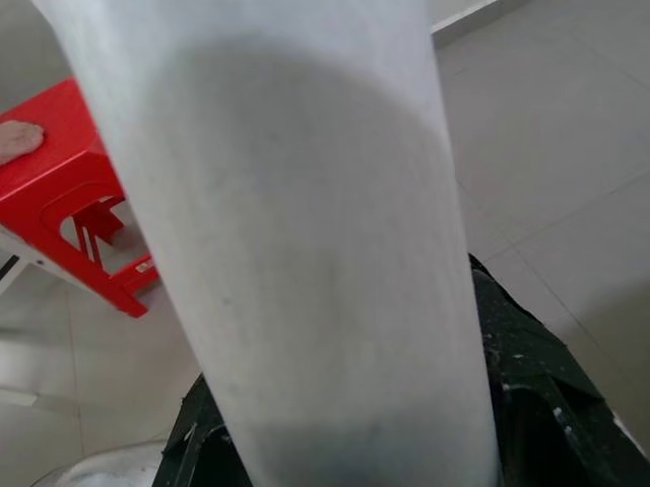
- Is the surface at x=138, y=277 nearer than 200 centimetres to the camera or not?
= Yes
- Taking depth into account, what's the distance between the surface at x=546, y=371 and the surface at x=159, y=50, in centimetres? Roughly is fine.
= 7
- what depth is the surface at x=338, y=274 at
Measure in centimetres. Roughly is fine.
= 5
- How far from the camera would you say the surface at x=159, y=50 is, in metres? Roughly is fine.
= 0.05
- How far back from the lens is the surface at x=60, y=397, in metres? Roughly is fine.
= 0.94
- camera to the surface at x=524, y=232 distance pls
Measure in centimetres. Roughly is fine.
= 90
